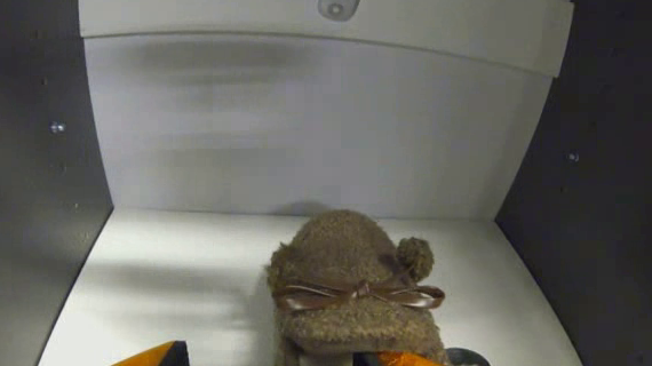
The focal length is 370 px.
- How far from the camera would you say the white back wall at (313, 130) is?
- 249 mm.
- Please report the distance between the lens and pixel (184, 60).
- 205 mm.
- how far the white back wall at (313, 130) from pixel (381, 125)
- 47 mm.
